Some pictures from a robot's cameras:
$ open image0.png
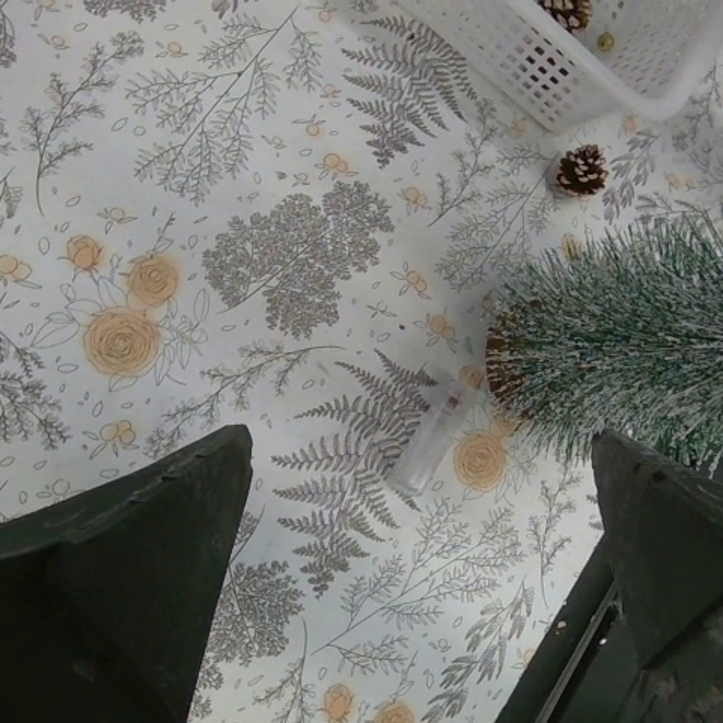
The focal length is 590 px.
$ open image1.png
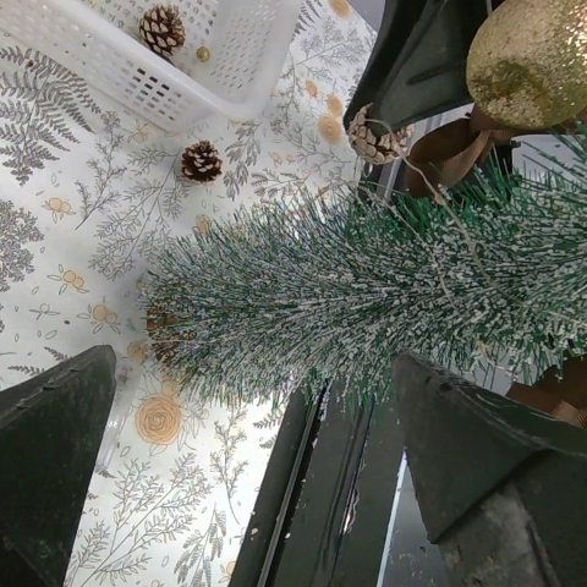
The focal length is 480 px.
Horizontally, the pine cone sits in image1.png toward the left.
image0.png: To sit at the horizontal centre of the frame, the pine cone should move left.
